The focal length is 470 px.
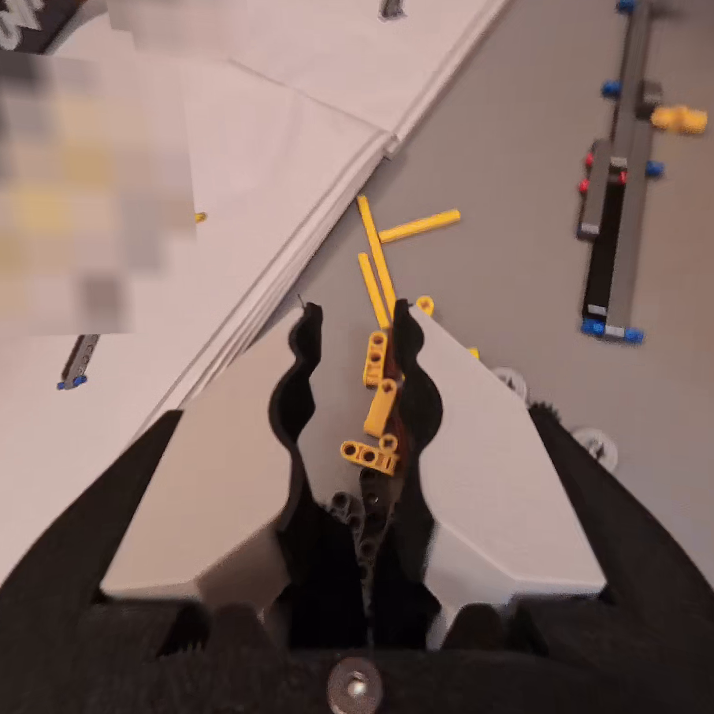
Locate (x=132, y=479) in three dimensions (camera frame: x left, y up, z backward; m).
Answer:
(0.038, -0.021, -0.079)

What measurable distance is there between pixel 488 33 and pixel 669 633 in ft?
0.992

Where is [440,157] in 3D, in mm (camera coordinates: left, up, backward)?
(-42, 101, -237)

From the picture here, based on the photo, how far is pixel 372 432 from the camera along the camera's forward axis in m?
0.185

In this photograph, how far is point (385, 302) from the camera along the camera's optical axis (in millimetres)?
211

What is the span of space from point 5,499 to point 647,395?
0.876ft

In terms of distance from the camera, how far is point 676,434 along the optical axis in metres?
0.179

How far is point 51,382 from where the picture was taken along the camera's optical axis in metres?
0.211

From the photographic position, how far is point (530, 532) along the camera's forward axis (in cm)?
7.0

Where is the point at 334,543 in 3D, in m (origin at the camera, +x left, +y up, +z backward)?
(0.008, -0.070, -0.173)

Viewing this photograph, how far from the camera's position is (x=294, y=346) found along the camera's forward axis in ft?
0.376

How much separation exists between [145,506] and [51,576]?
0.048 feet

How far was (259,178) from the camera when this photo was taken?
0.234 m

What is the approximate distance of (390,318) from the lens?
0.206 meters

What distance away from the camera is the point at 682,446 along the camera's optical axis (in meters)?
0.177
